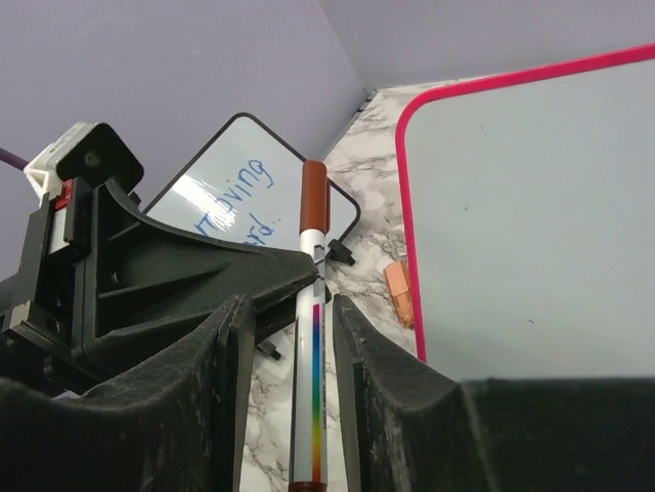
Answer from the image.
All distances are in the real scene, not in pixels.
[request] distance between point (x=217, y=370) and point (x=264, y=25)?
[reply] Approx. 0.736 metres
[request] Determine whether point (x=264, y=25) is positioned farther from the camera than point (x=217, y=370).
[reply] Yes
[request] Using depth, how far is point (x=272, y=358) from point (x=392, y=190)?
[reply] Approx. 0.281 metres
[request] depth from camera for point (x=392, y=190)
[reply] Approx. 0.627 metres
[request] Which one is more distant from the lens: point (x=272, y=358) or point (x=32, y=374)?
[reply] Point (x=272, y=358)
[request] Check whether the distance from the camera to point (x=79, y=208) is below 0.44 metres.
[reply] Yes
